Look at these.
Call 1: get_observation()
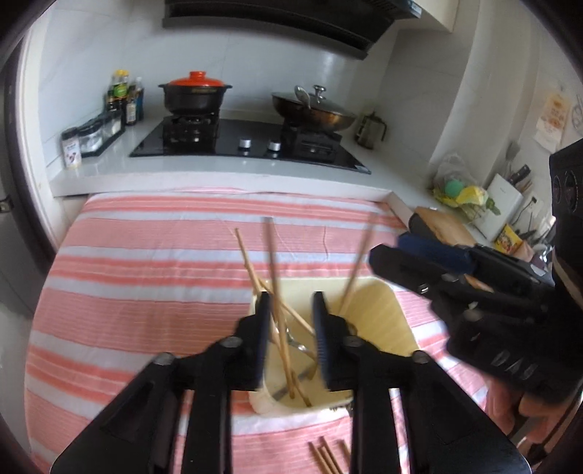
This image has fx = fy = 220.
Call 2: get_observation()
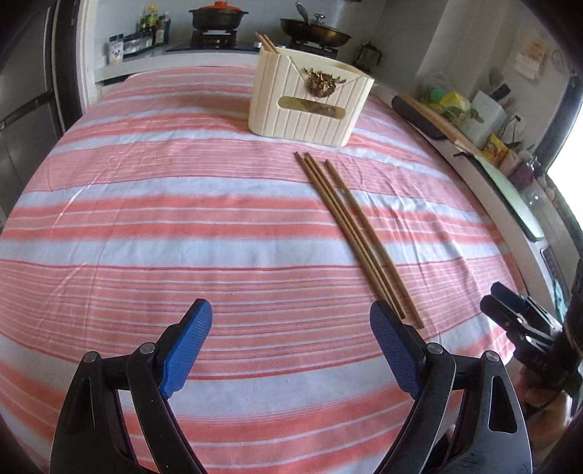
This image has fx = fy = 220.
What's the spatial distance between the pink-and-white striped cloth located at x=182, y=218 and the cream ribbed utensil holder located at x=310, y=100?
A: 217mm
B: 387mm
A
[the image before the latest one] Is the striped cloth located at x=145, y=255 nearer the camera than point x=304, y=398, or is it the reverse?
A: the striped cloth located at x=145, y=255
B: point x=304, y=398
B
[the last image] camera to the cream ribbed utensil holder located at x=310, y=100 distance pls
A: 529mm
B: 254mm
B
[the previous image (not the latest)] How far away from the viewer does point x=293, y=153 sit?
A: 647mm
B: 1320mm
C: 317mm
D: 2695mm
A
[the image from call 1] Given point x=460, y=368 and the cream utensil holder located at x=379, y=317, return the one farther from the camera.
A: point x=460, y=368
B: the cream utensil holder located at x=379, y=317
A
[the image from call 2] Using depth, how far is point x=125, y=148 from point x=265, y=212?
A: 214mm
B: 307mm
A
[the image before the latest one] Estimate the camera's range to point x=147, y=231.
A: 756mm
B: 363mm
B
